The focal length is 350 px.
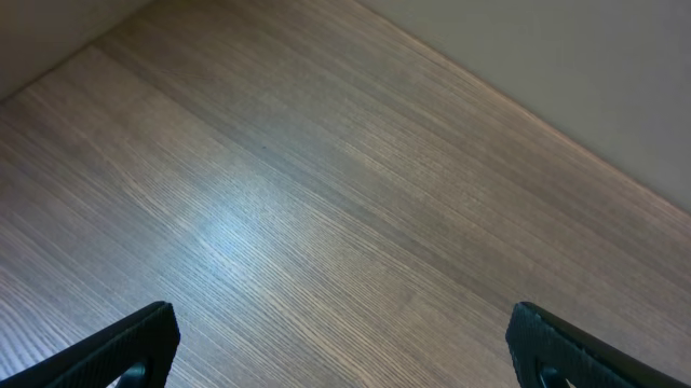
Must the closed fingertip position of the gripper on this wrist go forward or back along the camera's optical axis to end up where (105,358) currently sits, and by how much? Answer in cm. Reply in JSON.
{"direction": "back", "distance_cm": 2.8}

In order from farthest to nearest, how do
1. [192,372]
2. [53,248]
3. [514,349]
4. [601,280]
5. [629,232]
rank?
1. [629,232]
2. [601,280]
3. [53,248]
4. [192,372]
5. [514,349]

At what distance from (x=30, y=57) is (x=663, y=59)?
63.6 centimetres

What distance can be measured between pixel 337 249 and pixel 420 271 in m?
0.087

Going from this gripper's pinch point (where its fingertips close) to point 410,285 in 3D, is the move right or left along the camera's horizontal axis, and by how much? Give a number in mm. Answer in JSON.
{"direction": "right", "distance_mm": 65}

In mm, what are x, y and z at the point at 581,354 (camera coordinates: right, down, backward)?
(46, 31, -68)

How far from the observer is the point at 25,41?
1.181 feet

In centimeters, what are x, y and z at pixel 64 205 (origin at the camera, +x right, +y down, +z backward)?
(-27.8, 1.0, -34.1)

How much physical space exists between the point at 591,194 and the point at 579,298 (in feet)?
0.420

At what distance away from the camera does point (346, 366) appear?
31.5 cm

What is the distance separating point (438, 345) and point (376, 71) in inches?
12.78

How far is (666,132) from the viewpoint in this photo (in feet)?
1.211

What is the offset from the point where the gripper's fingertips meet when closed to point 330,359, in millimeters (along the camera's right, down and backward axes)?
(-13, 115, -221)

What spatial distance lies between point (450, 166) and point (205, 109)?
288 millimetres

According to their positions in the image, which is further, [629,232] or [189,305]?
[629,232]

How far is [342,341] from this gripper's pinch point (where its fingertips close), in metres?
0.249

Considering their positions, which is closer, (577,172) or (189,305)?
(189,305)

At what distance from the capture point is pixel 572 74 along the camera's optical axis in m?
0.383

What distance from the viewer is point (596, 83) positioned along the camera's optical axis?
0.375m

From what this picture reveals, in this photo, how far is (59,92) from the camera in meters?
0.386

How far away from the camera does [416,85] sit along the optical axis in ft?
1.457

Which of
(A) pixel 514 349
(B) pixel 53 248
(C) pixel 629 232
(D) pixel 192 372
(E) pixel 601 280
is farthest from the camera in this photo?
(C) pixel 629 232

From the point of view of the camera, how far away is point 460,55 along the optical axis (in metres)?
0.453

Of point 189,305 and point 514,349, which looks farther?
point 189,305

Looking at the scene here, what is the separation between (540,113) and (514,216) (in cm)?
15.2

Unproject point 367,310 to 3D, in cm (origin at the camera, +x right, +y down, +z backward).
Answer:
(2.0, 11.1, -33.6)

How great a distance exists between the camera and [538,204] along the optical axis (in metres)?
0.400
